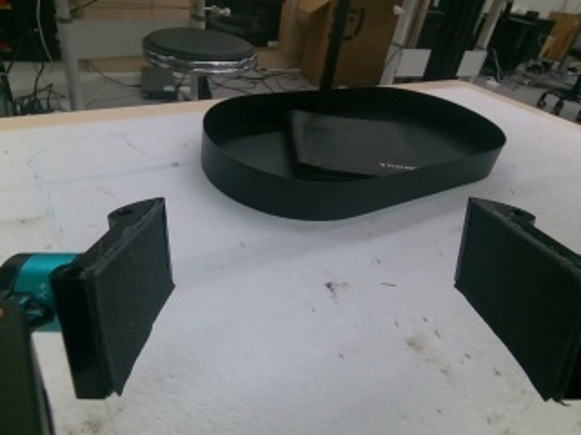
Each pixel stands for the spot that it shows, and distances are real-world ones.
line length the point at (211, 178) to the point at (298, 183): 70 millimetres
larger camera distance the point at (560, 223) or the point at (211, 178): The point at (560, 223)
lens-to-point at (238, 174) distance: 256 millimetres
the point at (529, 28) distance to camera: 3465 millimetres
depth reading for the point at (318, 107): 387 millimetres
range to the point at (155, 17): 1579 millimetres
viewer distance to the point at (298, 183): 246 millimetres
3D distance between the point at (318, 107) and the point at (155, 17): 1506 millimetres
